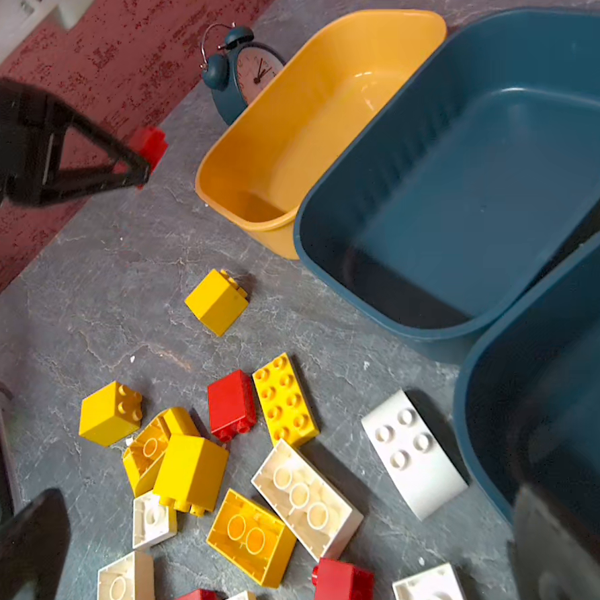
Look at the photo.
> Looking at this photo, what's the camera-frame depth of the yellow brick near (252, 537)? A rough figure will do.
~11 inches
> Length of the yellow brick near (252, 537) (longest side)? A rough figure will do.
~2 inches
